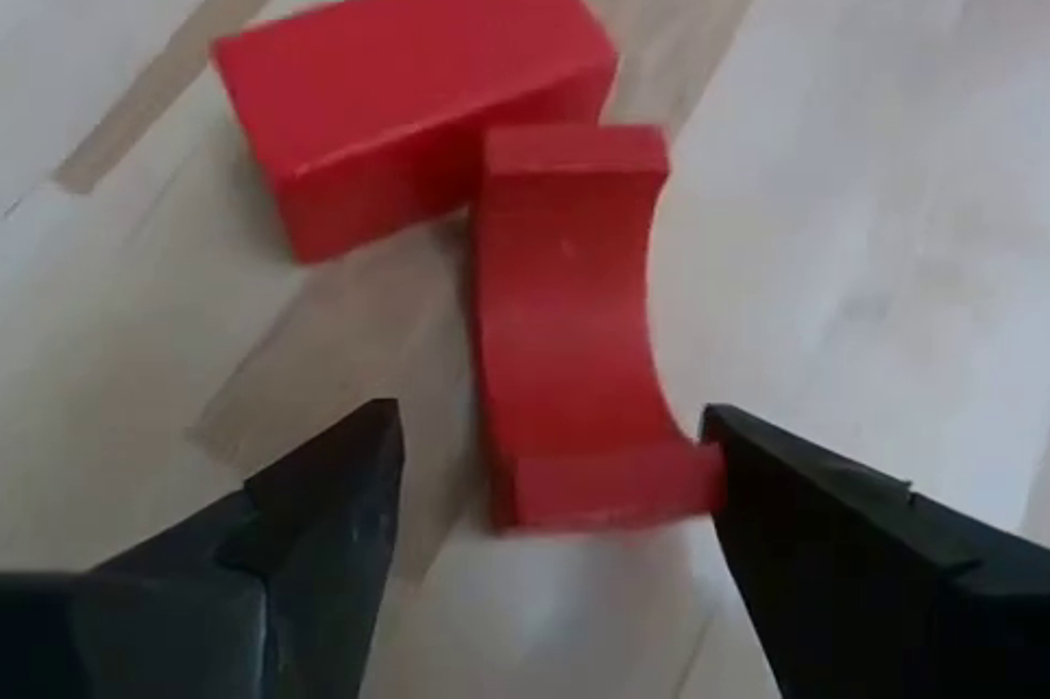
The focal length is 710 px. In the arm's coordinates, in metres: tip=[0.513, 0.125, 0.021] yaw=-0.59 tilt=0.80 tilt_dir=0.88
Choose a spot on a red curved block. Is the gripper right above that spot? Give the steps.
Red curved block: at (574, 319)
Going straight down, the gripper lands at: (559, 438)
Offset right in the picture ≈ 0.003 m
Offset up in the picture ≈ 0.020 m
Picture right, in the arm's axes = (cos(yaw), sin(yaw)) = (cos(-0.59), sin(-0.59)) = (0.831, -0.556)
Picture up, in the arm's axes = (-sin(yaw), cos(yaw)) = (0.556, 0.831)
Move = offset right * picture right + offset up * picture up = 0.003 * (0.831, -0.556) + 0.020 * (0.556, 0.831) = (0.014, 0.015) m
New position = tip + move = (0.513, 0.125) + (0.014, 0.015) = (0.527, 0.140) m
Length of the move = sqrt(0.014^2 + 0.015^2) = 0.021 m
Lined up (within 0.02 m)? 0.021 >= 0.02, so no
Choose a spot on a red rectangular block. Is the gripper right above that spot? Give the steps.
Red rectangular block: at (408, 92)
Going straight down, the gripper lands at: (559, 438)
Offset right in the picture ≈ -0.026 m
Offset up in the picture ≈ 0.050 m
Picture right, in the arm's axes = (cos(yaw), sin(yaw)) = (cos(-0.59), sin(-0.59)) = (0.831, -0.556)
Picture up, in the arm's axes = (-sin(yaw), cos(yaw)) = (0.556, 0.831)
Move = offset right * picture right + offset up * picture up = -0.026 * (0.831, -0.556) + 0.050 * (0.556, 0.831) = (0.006, 0.056) m
New position = tip + move = (0.513, 0.125) + (0.006, 0.056) = (0.519, 0.181) m
Length of the move = sqrt(0.006^2 + 0.056^2) = 0.056 m
Lined up (within 0.02 m)? 0.056 >= 0.02, so no
